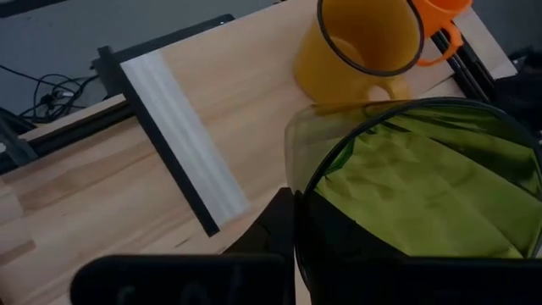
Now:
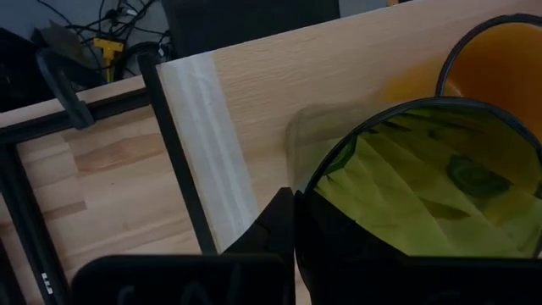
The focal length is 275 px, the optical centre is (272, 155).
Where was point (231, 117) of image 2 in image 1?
[161, 101]
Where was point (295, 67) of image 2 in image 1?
[207, 56]
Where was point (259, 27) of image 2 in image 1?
hidden
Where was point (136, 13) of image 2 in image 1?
[73, 93]
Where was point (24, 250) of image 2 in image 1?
out of view
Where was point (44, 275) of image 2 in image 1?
out of view
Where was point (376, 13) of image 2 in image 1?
[259, 11]
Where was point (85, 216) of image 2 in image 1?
[36, 255]
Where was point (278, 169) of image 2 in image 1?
[210, 134]
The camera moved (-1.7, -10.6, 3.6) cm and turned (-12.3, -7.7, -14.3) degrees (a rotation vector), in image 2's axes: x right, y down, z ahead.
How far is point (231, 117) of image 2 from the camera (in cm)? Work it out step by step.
Match in image 1: (161, 101)
Lens distortion: small
Corrected for the turn = (161, 101) rotated by (12.3, 7.7, 14.3) degrees = (220, 17)
Disparity in y = 17 - 117 = -100 px
Pixels from centre = 17 - 155 = -138 px
Depth = (focal length · move down - pixels from centre · move ahead) / disparity = (275 · (-10.6) - (-138) · 3.6) / (-100) = (-2915 - (-496.8)) / (-100) = -2418.2 / (-100) = 24.2 cm
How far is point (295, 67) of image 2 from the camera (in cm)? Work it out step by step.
Match in image 1: (207, 56)
Lens distortion: small
Corrected for the turn = (207, 56) rotated by (12.3, 7.7, 14.3) degrees = (276, -25)
Disparity in y = -25 - 67 = -92 px
Pixels from centre = -25 - 155 = -180 px
Depth = (focal length · move down - pixels from centre · move ahead) / disparity = (275 · (-10.6) - (-180) · 3.6) / (-92) = (-2915 - (-648)) / (-92) = -2267 / (-92) = 24.6 cm
